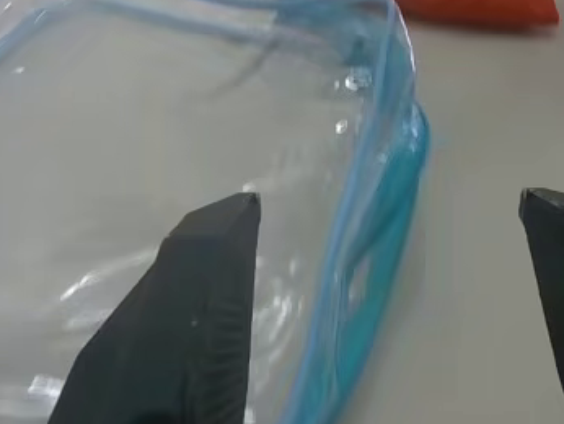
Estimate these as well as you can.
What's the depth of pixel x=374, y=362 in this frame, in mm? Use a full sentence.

The distance from the camera to pixel x=374, y=362 is 198 millimeters.

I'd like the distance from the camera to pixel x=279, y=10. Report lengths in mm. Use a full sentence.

Looking through the camera, pixel x=279, y=10 is about 348 millimeters away.

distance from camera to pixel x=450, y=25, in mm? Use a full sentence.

Along the camera's viewing axis, pixel x=450, y=25 is 354 millimeters out.

